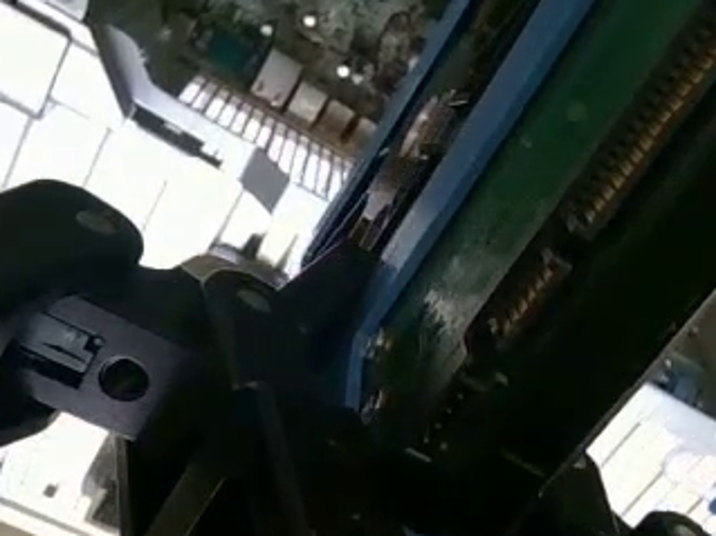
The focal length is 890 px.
[request] Which is nearest the camera out of the surface at (32, 245) and the surface at (360, 3)?
[reply] I'd say the surface at (32, 245).
[request] Tell me the distance from the viewpoint to the surface at (555, 337).
[reply] Looks like 10.5cm.
[request] If you measured straight from the surface at (654, 274) to the surface at (375, 268) with a ruler, what would you get?
[reply] It comes to 5.3cm.
